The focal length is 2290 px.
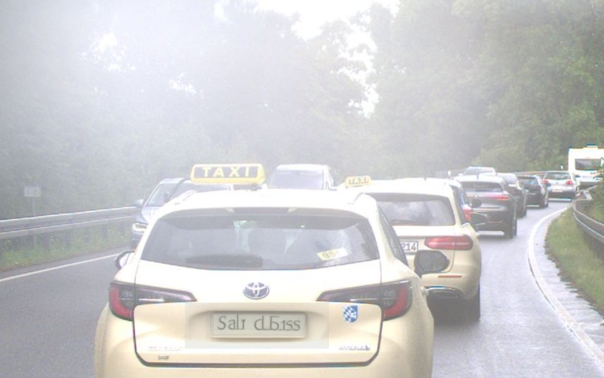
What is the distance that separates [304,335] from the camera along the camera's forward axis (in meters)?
11.2

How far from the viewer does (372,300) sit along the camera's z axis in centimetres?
1120

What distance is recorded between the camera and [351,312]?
11.1 metres

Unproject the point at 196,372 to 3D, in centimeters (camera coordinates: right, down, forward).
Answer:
(-51, 89, 1112)

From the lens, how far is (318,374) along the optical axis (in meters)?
11.0

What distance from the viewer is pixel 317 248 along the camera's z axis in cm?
1309

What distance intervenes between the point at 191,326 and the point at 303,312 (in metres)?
0.55

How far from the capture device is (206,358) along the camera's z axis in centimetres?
1113

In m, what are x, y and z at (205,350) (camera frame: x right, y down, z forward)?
(-0.47, 0.78, 11.14)

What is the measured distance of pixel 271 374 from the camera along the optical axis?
36.3ft

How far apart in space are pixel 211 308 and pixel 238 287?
171mm

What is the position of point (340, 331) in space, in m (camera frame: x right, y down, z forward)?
(0.19, 0.69, 11.14)

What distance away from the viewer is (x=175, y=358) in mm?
11165

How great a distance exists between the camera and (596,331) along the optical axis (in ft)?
73.3
